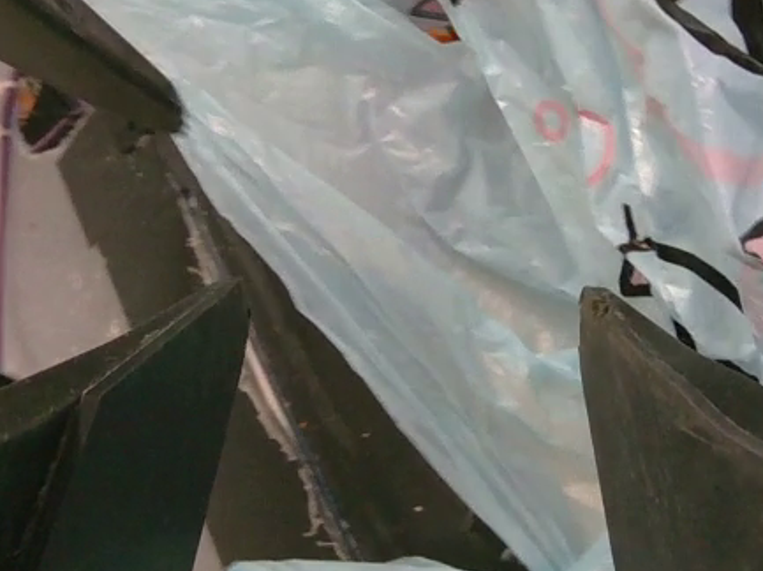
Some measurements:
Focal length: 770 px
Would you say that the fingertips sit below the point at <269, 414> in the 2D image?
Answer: No.
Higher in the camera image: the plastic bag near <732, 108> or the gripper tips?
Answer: The plastic bag near <732, 108>.
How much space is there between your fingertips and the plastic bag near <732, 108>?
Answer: 7.2 cm.
